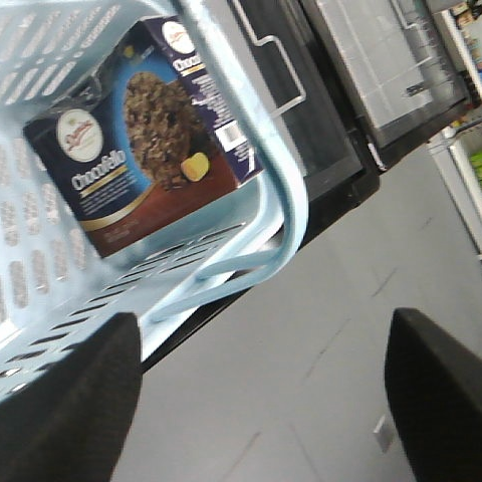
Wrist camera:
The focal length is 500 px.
Is a rightward move of the basket at (294, 202) required to bring it in line with the stationary gripper?
no
To be at the basket at (294, 202), must the cookies at (139, 151) go farther from the camera or closer to it?
closer
Does the cookies at (139, 151) appear to the left or to the right of the basket at (294, 202) in the frame?
left
